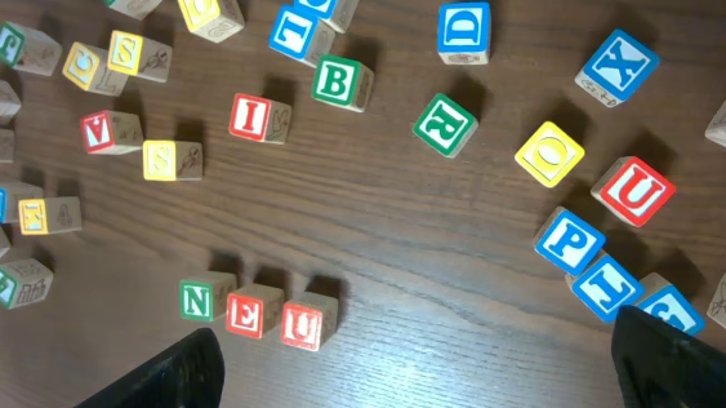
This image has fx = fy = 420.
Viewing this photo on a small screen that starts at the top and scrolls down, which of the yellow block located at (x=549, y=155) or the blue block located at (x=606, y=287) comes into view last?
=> the blue block
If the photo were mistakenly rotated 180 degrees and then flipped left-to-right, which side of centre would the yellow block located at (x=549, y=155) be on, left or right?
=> right
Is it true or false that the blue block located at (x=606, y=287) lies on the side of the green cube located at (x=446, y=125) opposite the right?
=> false
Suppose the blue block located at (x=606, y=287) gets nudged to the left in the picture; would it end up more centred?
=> yes
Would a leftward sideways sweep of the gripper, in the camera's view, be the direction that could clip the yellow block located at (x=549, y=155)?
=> no
